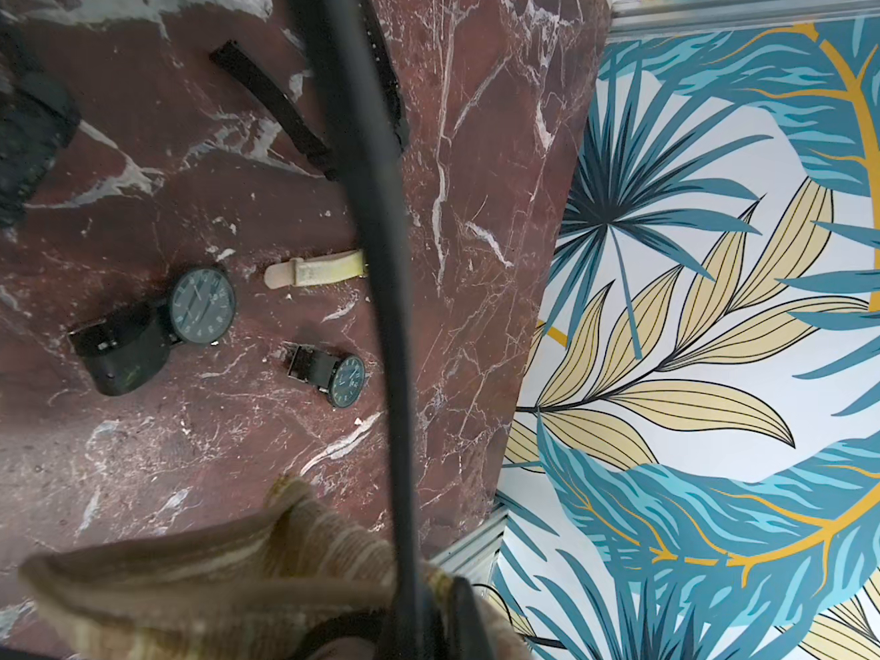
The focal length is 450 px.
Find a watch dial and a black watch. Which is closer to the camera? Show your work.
Watch dial: pixel (204, 291), depth ≈ 24.0 cm
Black watch: pixel (337, 374), depth ≈ 33.3 cm
Comparison: 24.0 < 33.3
Answer: watch dial
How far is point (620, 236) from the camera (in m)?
0.674
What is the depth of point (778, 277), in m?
0.566
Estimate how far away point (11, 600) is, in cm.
21.2
